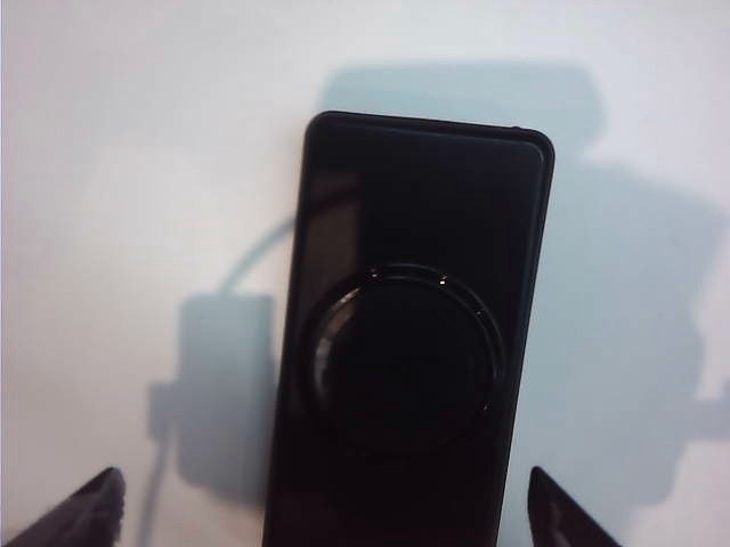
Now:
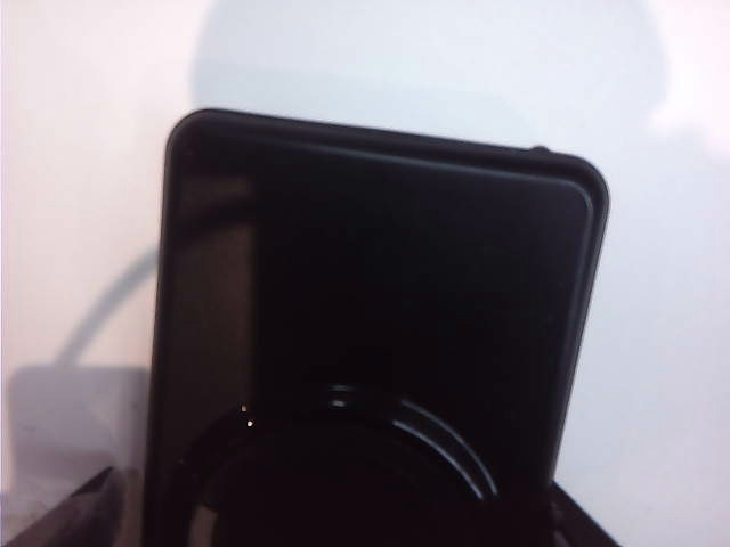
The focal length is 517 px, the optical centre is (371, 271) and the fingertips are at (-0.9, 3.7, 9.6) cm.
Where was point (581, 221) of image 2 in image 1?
[537, 165]
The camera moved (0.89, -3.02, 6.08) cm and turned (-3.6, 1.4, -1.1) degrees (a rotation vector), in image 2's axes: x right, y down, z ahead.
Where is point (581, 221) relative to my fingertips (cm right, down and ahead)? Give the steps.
Match in image 1: (537, 165)
Lens distortion: small
Corrected for the turn = (537, 165) rotated by (3.6, -1.4, 1.1) degrees = (528, 135)
Disparity in y = 135 - 221 = -86 px
Pixels from centre = 135 - 271 = -136 px
Depth = (focal length * move down - pixels from centre * move ahead) / disparity = (517 * (-3.02) - (-136) * 6.08) / (-86) = (-1561.34 - (-826.88)) / (-86) = -734.46 / (-86) = 8.5 cm
Right of the camera = (x - centre x) * depth / focal length = (581 - 371) * 8.5 / 517 = 3.5 cm
Down from the camera = (y - centre y) * depth / focal length = (221 - 271) * 8.5 / 517 = -0.8 cm
From the fingertips = (right, down, depth) - fingertips = (3.5, -0.8, 8.5) - (-0.9, 3.7, 9.6) = (4.4, -4.5, -1.1) cm
If I closed now, would that point be between the fingertips? no
